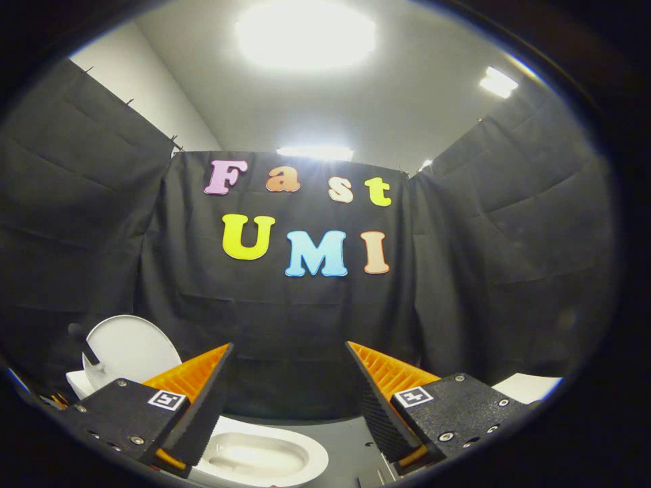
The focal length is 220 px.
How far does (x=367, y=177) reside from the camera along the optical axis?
1.784 metres

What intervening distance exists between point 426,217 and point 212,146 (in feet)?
11.108

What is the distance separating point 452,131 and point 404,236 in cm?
251.2

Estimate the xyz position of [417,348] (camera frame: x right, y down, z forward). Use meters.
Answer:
(0.537, 0.651, 1.039)

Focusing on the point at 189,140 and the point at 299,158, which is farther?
the point at 189,140

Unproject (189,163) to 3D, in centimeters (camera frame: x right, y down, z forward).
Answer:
(-103.2, -74.6, 140.0)

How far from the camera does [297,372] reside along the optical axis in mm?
1038

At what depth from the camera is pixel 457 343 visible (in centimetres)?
79.4

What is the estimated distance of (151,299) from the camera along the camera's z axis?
976 mm

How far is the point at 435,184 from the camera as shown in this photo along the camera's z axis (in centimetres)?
142.5

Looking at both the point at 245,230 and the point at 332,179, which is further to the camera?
the point at 332,179

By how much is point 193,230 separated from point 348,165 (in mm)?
1364

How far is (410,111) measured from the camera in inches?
91.44

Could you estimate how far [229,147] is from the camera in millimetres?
3403

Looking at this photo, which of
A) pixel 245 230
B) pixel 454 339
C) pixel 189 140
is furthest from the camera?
pixel 189 140

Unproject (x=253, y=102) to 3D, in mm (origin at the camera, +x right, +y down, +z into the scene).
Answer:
(-889, -2276, 2352)

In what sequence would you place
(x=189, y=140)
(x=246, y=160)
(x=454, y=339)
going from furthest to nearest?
1. (x=189, y=140)
2. (x=246, y=160)
3. (x=454, y=339)

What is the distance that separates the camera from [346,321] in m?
1.222

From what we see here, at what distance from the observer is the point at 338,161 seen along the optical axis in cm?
179.8

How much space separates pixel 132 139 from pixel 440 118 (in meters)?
3.436

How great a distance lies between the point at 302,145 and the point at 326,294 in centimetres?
308.8

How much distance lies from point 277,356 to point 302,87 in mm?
3163
